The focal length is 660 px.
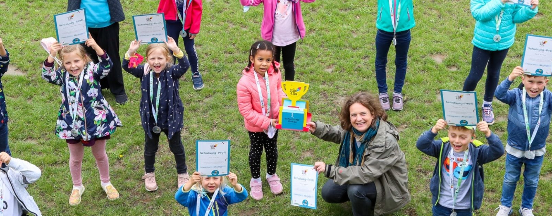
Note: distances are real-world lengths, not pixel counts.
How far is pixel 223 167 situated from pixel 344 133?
126 cm

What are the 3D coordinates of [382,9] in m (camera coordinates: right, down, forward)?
(1.28, -1.19, 7.99)

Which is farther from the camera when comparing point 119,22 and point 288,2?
point 119,22

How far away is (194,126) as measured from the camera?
826 centimetres

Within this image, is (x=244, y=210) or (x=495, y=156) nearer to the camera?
(x=495, y=156)

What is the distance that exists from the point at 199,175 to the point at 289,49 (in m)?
2.92

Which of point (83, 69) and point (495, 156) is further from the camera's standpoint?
point (83, 69)

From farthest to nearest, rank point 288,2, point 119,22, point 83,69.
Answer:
1. point 119,22
2. point 288,2
3. point 83,69

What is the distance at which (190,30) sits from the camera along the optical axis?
8.66 meters

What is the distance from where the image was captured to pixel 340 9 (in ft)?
35.1

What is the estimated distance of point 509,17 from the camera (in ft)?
24.5

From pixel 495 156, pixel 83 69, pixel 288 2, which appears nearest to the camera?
pixel 495 156

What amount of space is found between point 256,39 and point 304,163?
350 cm

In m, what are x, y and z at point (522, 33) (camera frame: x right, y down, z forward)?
(3.70, -1.12, 9.90)

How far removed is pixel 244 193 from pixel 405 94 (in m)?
3.54

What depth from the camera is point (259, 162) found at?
6982mm

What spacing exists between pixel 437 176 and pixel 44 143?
4.78 meters

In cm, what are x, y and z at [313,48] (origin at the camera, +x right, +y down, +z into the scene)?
(55, -88, 975)

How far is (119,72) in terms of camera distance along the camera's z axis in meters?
8.65

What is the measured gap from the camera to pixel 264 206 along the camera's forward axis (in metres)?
6.94

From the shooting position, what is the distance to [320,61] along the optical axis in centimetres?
947

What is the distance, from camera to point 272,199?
7045 mm

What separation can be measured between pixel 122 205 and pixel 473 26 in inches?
237
